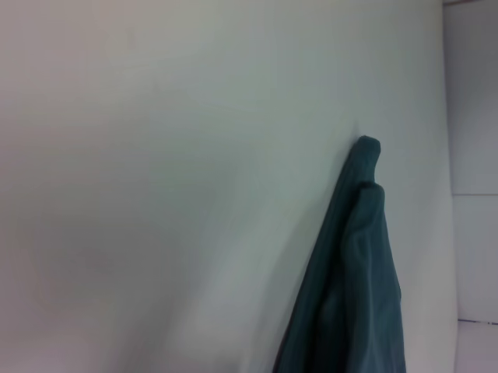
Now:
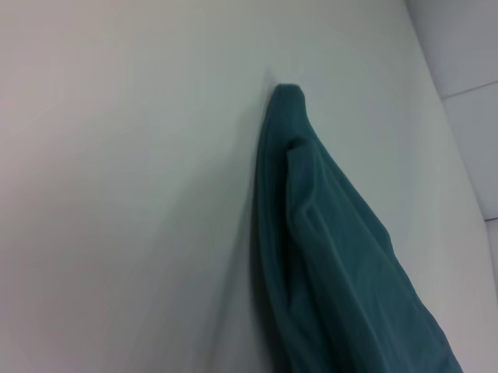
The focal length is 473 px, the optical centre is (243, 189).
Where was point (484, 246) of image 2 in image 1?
[453, 342]
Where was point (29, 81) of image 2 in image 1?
[235, 77]
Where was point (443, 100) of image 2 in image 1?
[453, 196]
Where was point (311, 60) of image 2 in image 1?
[380, 124]
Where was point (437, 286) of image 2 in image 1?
[415, 360]
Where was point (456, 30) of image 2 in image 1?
[484, 138]
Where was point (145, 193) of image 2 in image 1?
[269, 188]
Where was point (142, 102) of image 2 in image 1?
[283, 118]
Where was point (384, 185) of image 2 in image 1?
[401, 252]
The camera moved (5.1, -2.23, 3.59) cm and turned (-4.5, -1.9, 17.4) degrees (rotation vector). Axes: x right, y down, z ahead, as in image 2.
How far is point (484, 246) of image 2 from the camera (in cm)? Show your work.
Same point in image 1: (453, 342)
Lens distortion: small
With the camera's turn undone = (453, 342) rotated by (4.5, 1.9, -17.4) degrees = (499, 233)
Shift in x = 499 - 484 = 15 px
Pixels from centre = 499 - 243 = 256 px
Depth = (focal length * move right - pixels from centre * move ahead) / shift = (473 * 5.1 - 256 * 3.59) / 15 = (2412.3 - 919.04) / 15 = 1493.26 / 15 = 99.6 cm
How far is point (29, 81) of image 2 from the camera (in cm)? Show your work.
Same point in image 1: (235, 77)
Lens distortion: small
With the camera's turn undone = (235, 77) rotated by (4.5, 1.9, -17.4) degrees = (211, 43)
Shift in x = 211 - 29 = 182 px
Pixels from centre = 211 - 243 = -32 px
Depth = (focal length * move right - pixels from centre * move ahead) / shift = (473 * 5.1 - (-32) * 3.59) / 182 = (2412.3 - (-114.88)) / 182 = 2527.18 / 182 = 13.9 cm
